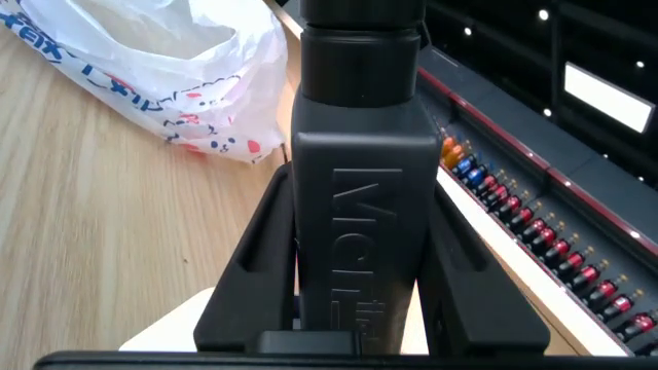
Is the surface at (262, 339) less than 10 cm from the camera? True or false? true
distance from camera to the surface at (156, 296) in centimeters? 16.8
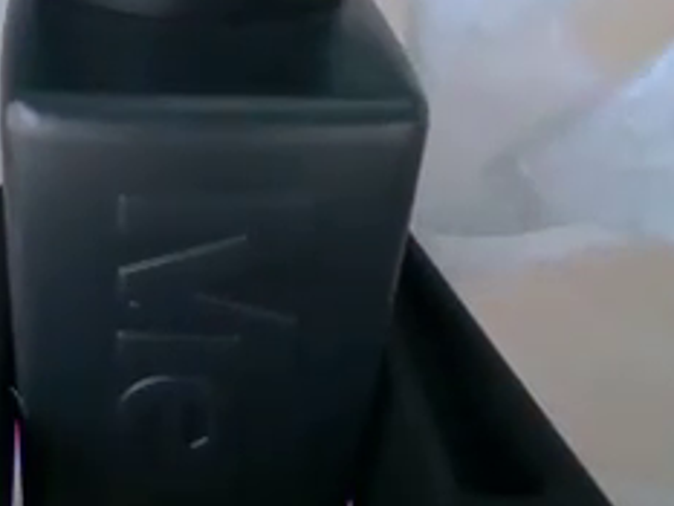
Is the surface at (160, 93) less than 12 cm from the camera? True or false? true
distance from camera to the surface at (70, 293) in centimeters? 7.8
